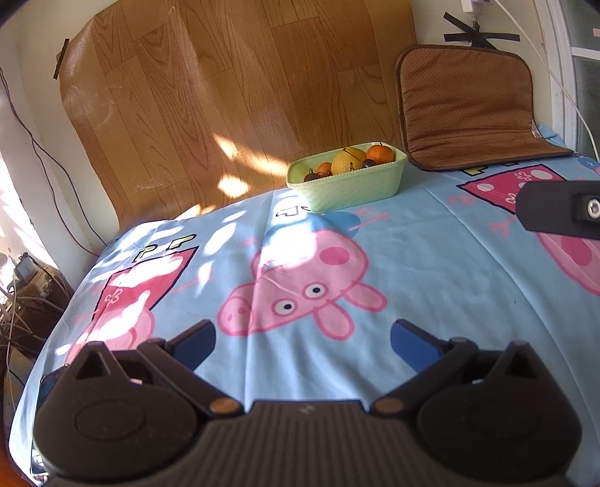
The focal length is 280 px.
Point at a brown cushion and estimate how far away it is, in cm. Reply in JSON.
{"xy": [465, 102], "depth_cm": 45.4}
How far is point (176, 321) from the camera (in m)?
0.28
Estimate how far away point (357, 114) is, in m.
0.50
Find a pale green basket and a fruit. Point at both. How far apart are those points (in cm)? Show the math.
Pale green basket: at (338, 191), depth ≈ 36.7 cm
Fruit: at (348, 159), depth ≈ 41.4 cm
Difference in the image plane ≈ 6.9 cm
Depth difference = 41.4 − 36.7 = 4.7 cm
Distance = √(difference in the image plane² + depth difference²) = √(6.9² + 4.7²) = 8.3 cm
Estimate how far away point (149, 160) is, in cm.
52.8
